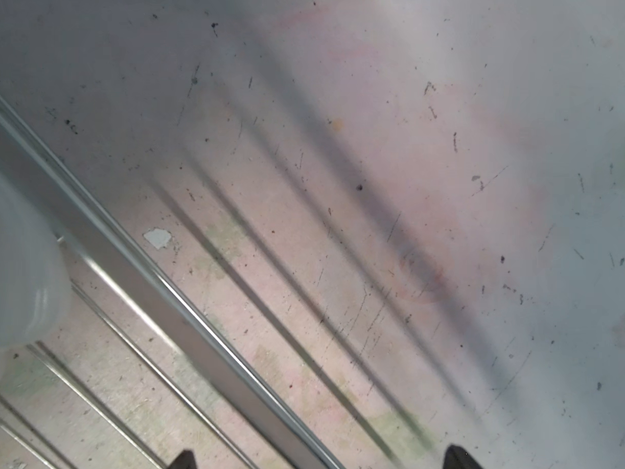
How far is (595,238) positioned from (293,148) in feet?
0.62

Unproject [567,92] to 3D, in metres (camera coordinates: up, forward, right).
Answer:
(0.076, 0.207, 0.148)

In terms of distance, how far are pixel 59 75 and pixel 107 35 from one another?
0.03m

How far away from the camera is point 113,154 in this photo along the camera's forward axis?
0.560 ft

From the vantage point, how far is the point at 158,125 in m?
0.17

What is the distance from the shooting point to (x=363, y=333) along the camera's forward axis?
0.19 meters

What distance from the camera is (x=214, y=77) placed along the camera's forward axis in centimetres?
17.7

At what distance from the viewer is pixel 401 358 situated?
19.3 centimetres

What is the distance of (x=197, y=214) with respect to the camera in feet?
0.58

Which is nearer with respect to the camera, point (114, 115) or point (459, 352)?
point (114, 115)

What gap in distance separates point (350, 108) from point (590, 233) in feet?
0.54

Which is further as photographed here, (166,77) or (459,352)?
(459,352)

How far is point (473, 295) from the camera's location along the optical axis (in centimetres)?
19.9

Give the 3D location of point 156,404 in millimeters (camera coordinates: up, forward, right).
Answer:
(-83, 173, -81)

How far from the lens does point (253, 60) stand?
0.592ft

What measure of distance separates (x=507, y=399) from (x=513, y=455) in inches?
1.41

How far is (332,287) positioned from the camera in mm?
187

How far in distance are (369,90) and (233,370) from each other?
156 millimetres

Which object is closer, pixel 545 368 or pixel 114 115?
pixel 114 115

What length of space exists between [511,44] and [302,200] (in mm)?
143

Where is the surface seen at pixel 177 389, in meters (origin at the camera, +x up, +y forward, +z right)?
(-0.076, 0.174, -0.071)
